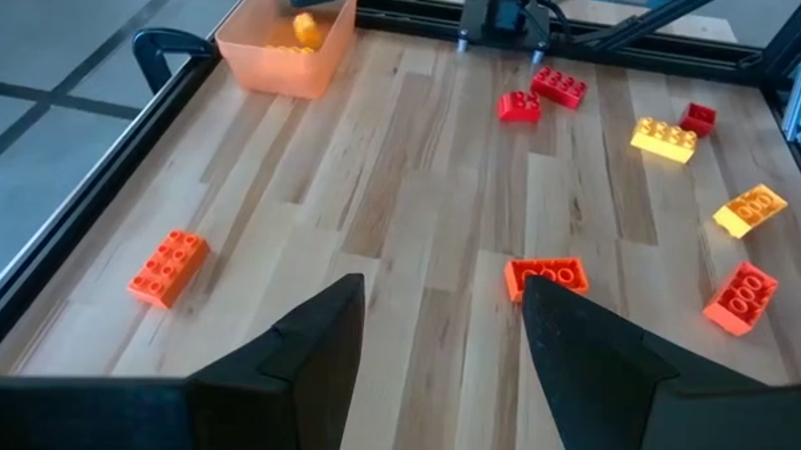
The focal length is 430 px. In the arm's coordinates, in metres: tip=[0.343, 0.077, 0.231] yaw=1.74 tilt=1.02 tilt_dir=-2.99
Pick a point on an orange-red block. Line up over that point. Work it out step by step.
Orange-red block: at (174, 263)
Spot straight below the gripper: below the picture
Offset right in the picture ≈ -0.207 m
Offset up in the picture ≈ 0.144 m
Picture right, in the arm's axes = (cos(yaw), sin(yaw)) = (cos(1.74), sin(1.74)) = (-0.168, 0.986)
Picture up, in the arm's axes = (-sin(yaw), cos(yaw)) = (-0.986, -0.168)
Move = offset right · picture right + offset up · picture up = -0.207 · (-0.168, 0.986) + 0.144 · (-0.986, -0.168) = (-0.107, -0.228) m
Target = tip + move = (0.343, 0.077) + (-0.107, -0.228) = (0.236, -0.151) m
Distance to move = √((-0.107)² + (-0.228)²) = 0.252 m
Lined up before moving (within 0.02 m)? 0.252 ≥ 0.02, so no
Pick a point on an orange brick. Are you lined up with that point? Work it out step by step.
Orange brick: at (561, 270)
Spot straight below the gripper: below the picture
Offset right in the picture ≈ 0.127 m
Offset up in the picture ≈ 0.147 m
Picture right, in the arm's axes = (cos(yaw), sin(yaw)) = (cos(1.74), sin(1.74)) = (-0.168, 0.986)
Picture up, in the arm's axes = (-sin(yaw), cos(yaw)) = (-0.986, -0.168)
Move = offset right · picture right + offset up · picture up = 0.127 · (-0.168, 0.986) + 0.147 · (-0.986, -0.168) = (-0.166, 0.101) m
Target = tip + move = (0.343, 0.077) + (-0.166, 0.101) = (0.177, 0.178) m
Distance to move = √((-0.166)² + 0.101²) = 0.194 m
Lined up (within 0.02 m)? 0.194 ≥ 0.02, so no
